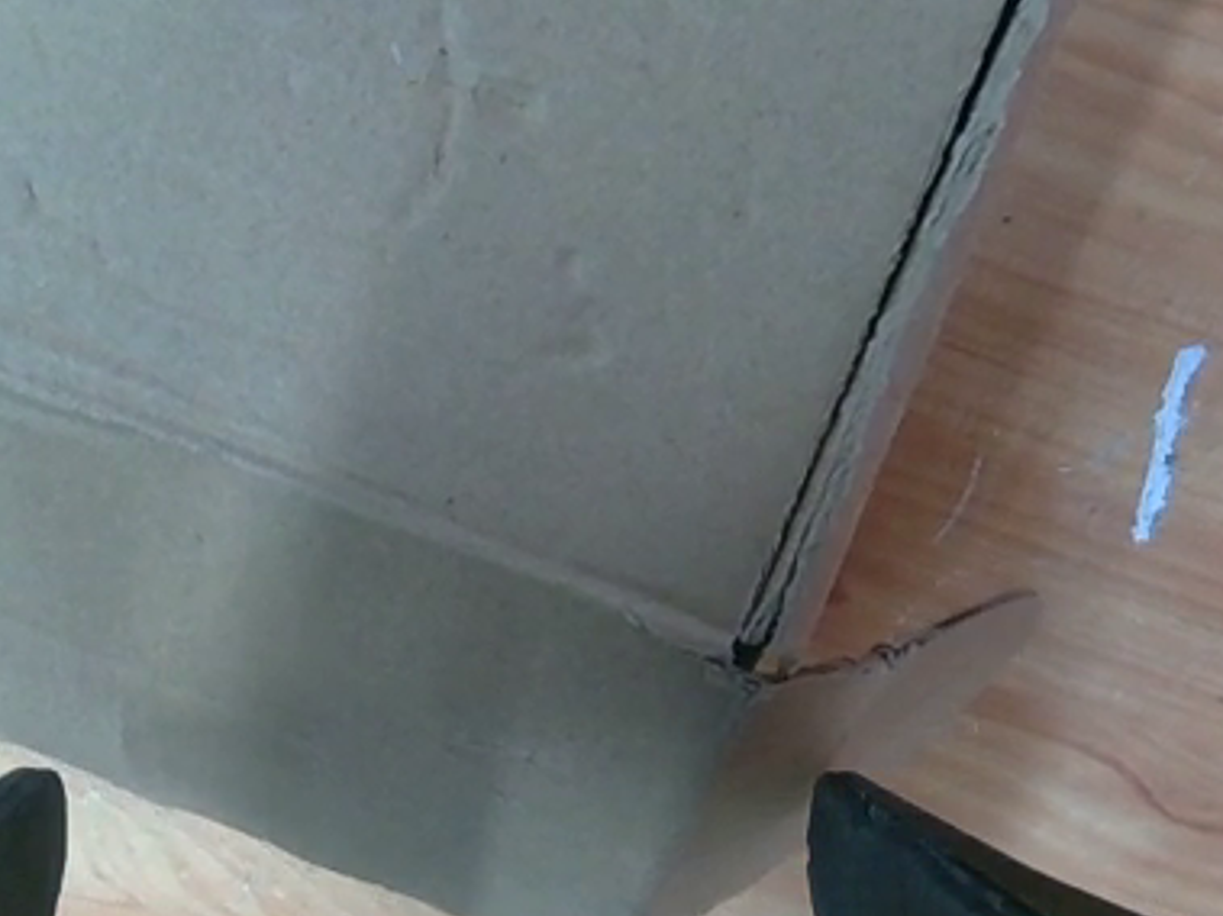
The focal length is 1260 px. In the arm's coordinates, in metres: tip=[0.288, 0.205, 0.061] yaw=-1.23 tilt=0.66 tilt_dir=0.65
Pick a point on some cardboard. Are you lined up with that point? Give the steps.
Cardboard: pixel (298, 337)
Spot straight below the gripper: (388, 799)
Gap right in the picture ≈ -0.004 m
Gap up in the picture ≈ 0.054 m
Picture right, in the arm's axes = (cos(yaw), sin(yaw)) = (cos(-1.23), sin(-1.23)) = (0.334, -0.942)
Picture up, in the arm's axes = (-sin(yaw), cos(yaw)) = (0.942, 0.334)
Move = gap right × picture right + gap up × picture up = -0.004 × (0.334, -0.942) + 0.054 × (0.942, 0.334) = (0.050, 0.022) m
Target = tip + move = (0.288, 0.205) + (0.050, 0.022) = (0.338, 0.227) m
Distance to move = √(0.050² + 0.022²) = 0.055 m
Lined up (within 0.02 m)? 0.055 ≥ 0.02, so no
